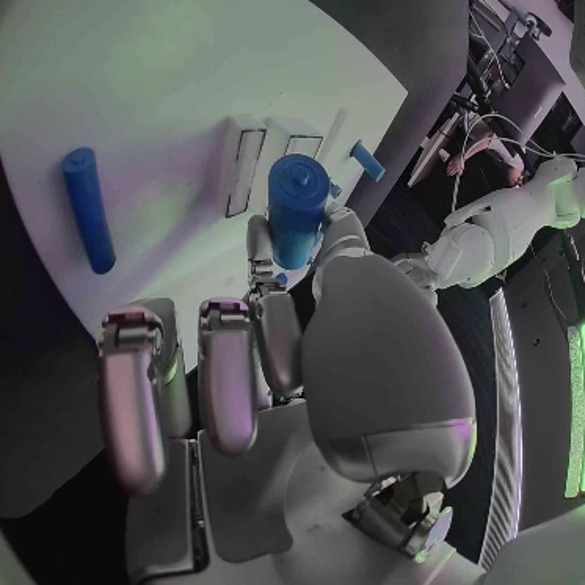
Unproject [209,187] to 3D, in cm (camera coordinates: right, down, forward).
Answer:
(-5.4, -5.3, 12.4)

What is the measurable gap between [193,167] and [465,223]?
37.5cm

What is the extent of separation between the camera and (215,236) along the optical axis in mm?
162

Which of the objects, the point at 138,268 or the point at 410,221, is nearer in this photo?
the point at 138,268

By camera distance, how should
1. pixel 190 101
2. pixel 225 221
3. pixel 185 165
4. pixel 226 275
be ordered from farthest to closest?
pixel 226 275, pixel 225 221, pixel 185 165, pixel 190 101

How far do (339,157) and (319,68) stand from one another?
0.369 feet

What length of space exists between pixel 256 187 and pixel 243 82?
0.059 m

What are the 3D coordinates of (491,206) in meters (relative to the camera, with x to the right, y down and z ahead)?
(0.328, -0.111, 0.243)

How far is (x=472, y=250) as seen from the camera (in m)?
0.248

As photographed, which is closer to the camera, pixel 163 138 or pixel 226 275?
pixel 163 138

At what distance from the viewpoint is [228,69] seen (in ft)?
0.255

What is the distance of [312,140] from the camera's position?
13.4 cm

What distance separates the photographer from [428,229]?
1834mm

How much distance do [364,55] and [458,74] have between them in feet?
1.577

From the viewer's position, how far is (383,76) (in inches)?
6.37

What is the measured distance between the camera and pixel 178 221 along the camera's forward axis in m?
0.122

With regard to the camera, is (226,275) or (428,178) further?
(428,178)

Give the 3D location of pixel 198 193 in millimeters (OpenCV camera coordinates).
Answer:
(-59, -49, 120)

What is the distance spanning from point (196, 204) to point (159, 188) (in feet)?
0.100

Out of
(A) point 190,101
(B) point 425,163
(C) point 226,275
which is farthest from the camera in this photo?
(B) point 425,163

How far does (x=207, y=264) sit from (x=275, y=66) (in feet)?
0.442

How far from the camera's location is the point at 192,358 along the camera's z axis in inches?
11.62

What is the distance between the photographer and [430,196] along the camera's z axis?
1.832m
